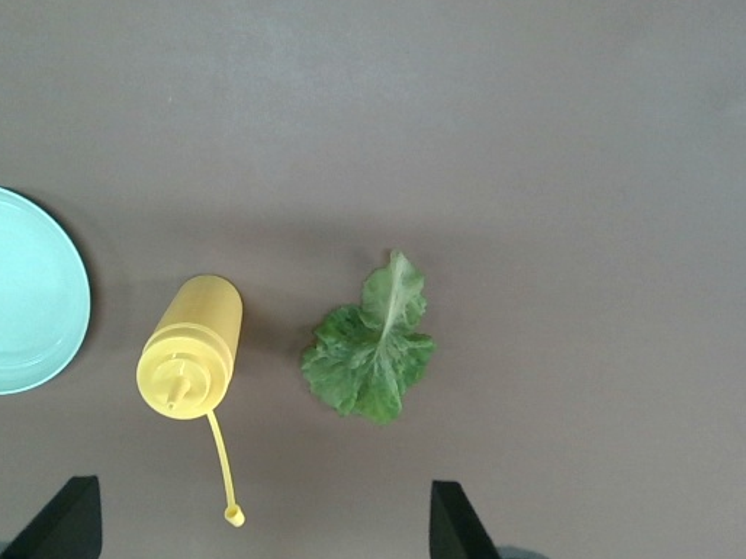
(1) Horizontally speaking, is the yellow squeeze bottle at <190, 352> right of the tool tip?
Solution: no
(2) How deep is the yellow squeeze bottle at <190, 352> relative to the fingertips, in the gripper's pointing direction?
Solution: 21.2 cm
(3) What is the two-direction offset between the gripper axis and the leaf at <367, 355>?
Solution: right 7.1 cm, down 4.6 cm
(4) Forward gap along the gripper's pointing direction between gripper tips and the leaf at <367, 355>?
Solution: 36.6 cm
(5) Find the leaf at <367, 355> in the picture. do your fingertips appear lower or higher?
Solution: lower
